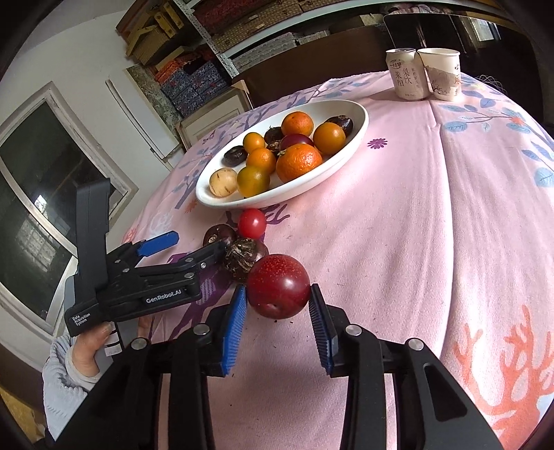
i need the depth for pixel (228, 109)
Report lengths in cm. A rough figure will do.
~112 cm.
How far does pixel (314, 412) sit from pixel (364, 83) in cm? A rough figure will do.
~55 cm.
How far does the camera sit from pixel (364, 83) in cm? A rough figure will do.
~36 cm.
Can you see whether pixel (392, 185) or pixel (328, 324) is farther from the camera?
Pixel (392, 185).
Estimate the real-world distance between pixel (392, 185) and pixel (178, 113). Report lengths in cm. A rough figure will do.
~176 cm.
